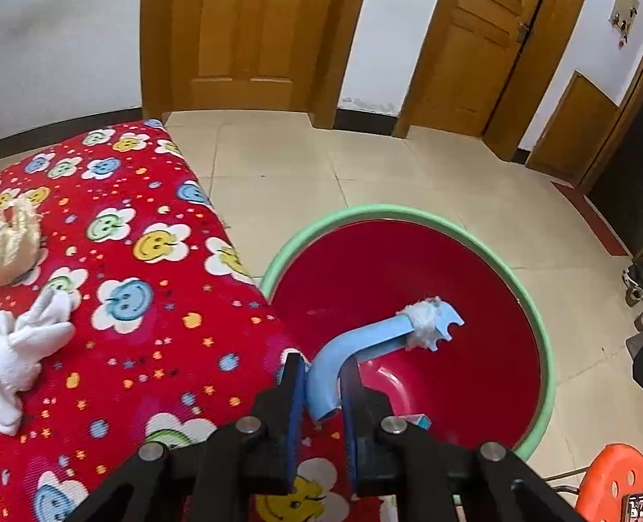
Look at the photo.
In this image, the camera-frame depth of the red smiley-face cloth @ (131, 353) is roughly 0.133 m.
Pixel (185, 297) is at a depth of 0.160 m.
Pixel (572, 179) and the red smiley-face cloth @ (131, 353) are 3.136 m apart.
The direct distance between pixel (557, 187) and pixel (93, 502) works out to 2.740 m.
